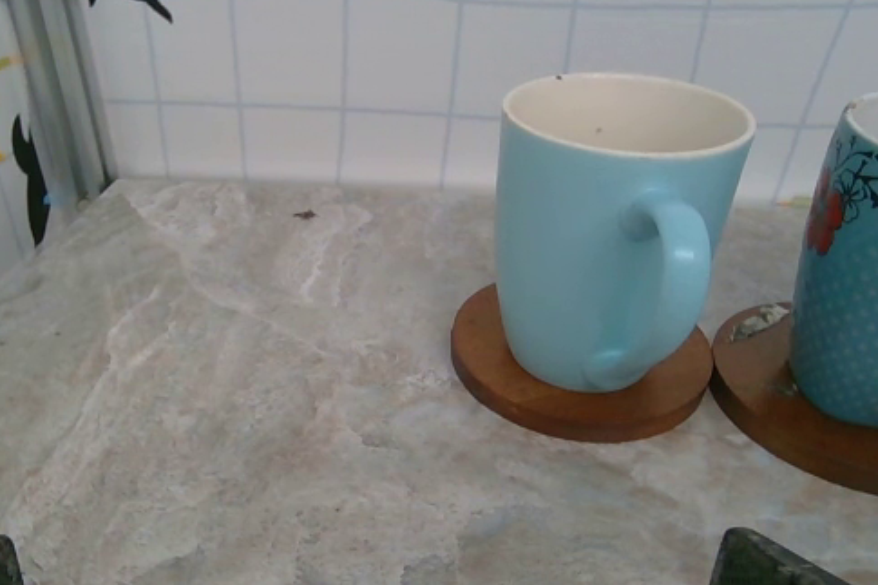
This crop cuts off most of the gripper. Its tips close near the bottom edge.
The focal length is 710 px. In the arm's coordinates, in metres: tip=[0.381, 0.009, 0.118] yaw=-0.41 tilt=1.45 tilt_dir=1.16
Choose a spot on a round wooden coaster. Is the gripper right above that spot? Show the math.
Round wooden coaster: pixel (583, 395)
Where the gripper would land: below the image
Offset right in the image ≈ 0.087 m
Offset up in the image ≈ 0.156 m
Image right, in the arm's axes = (cos(yaw), sin(yaw)) = (cos(-0.41), sin(-0.41)) = (0.917, -0.399)
Image up, in the arm's axes = (-sin(yaw), cos(yaw)) = (0.399, 0.917)
Move = offset right × image right + offset up × image up = 0.087 × (0.917, -0.399) + 0.156 × (0.399, 0.917) = (0.142, 0.108) m
Goal = tip + move = (0.381, 0.009) + (0.142, 0.108) = (0.523, 0.117) m
Distance to move = √(0.142² + 0.108²) = 0.178 m
Lined up (within 0.02 m)? 0.178 ≥ 0.02, so no
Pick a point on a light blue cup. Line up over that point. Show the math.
Light blue cup: pixel (620, 234)
Where the gripper would land: below the image
Offset right in the image ≈ 0.081 m
Offset up in the image ≈ 0.139 m
Image right, in the arm's axes = (cos(yaw), sin(yaw)) = (cos(-0.41), sin(-0.41)) = (0.917, -0.399)
Image up, in the arm's axes = (-sin(yaw), cos(yaw)) = (0.399, 0.917)
Move = offset right × image right + offset up × image up = 0.081 × (0.917, -0.399) + 0.139 × (0.399, 0.917) = (0.130, 0.095) m
Goal = tip + move = (0.381, 0.009) + (0.130, 0.095) = (0.511, 0.104) m
Distance to move = √(0.130² + 0.095²) = 0.161 m
Lined up to begin with (within 0.02 m)? 0.161 ≥ 0.02, so no
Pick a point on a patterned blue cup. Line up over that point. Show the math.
Patterned blue cup: pixel (873, 270)
Where the gripper would land: below the image
Offset right in the image ≈ 0.164 m
Offset up in the image ≈ 0.135 m
Image right, in the arm's axes = (cos(yaw), sin(yaw)) = (cos(-0.41), sin(-0.41)) = (0.917, -0.399)
Image up, in the arm's axes = (-sin(yaw), cos(yaw)) = (0.399, 0.917)
Move = offset right × image right + offset up × image up = 0.164 × (0.917, -0.399) + 0.135 × (0.399, 0.917) = (0.204, 0.058) m
Goal = tip + move = (0.381, 0.009) + (0.204, 0.058) = (0.585, 0.067) m
Distance to move = √(0.204² + 0.058²) = 0.212 m
Lined up to begin with (within 0.02 m)? 0.212 ≥ 0.02, so no
